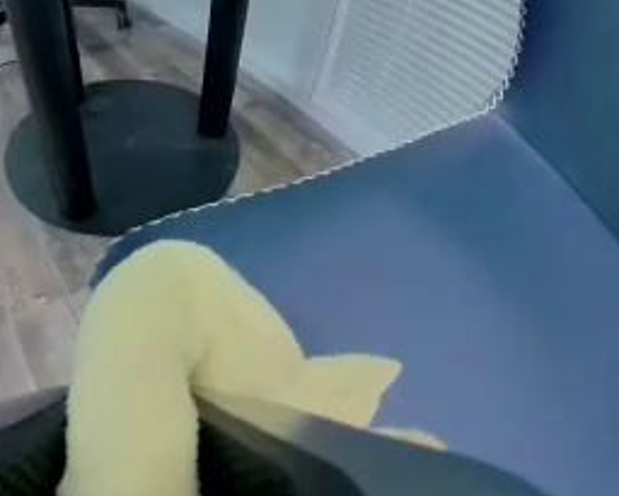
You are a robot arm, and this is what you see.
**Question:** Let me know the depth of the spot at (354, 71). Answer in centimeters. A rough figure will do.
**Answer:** Approx. 88 cm

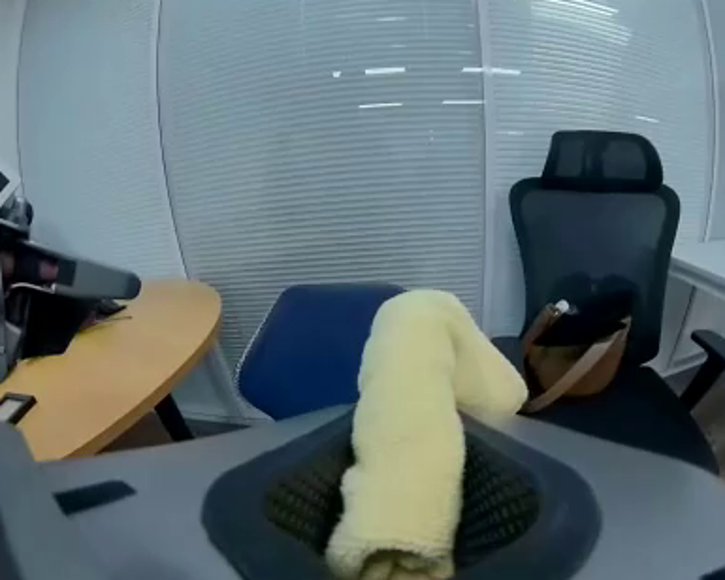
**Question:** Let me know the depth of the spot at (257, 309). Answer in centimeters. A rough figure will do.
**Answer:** Approx. 102 cm

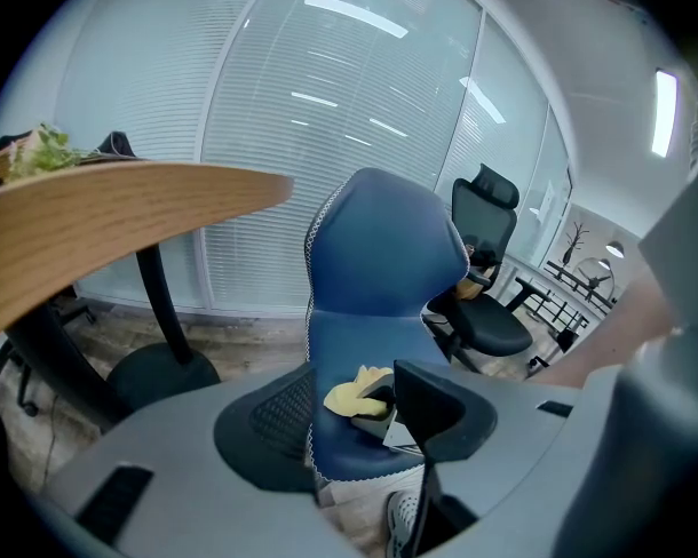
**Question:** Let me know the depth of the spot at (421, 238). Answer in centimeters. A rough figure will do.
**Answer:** Approx. 42 cm

